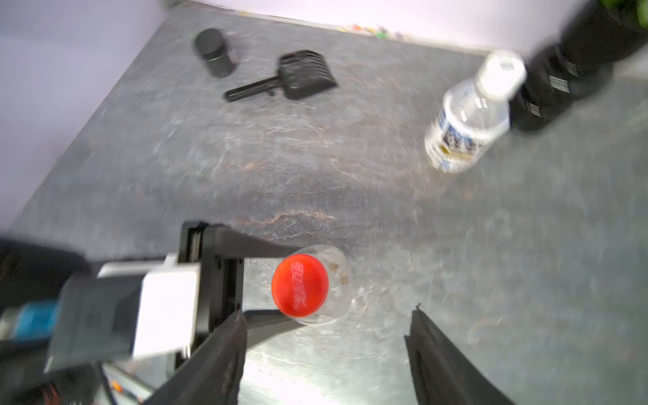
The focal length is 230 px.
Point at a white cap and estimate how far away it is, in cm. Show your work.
Pixel: (500, 78)
Edges: (483, 62), (518, 87)
Apparent size = sqrt((518 - 483)^2 + (87 - 62)^2) = 43 px
Real size ≈ 3.5 cm
Distance = focal length * real size / apparent size = 230 * 3.5 / 43 = 18.7 cm
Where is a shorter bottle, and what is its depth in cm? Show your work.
Pixel: (471, 123)
Edges: (452, 87), (500, 135)
Apparent size = sqrt((500 - 452)^2 + (135 - 87)^2) = 68 px
Real size ≈ 6.7 cm
Distance = focal length * real size / apparent size = 230 * 6.7 / 68 = 22.7 cm
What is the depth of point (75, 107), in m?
0.508
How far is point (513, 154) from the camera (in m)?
0.394
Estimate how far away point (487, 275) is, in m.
0.334
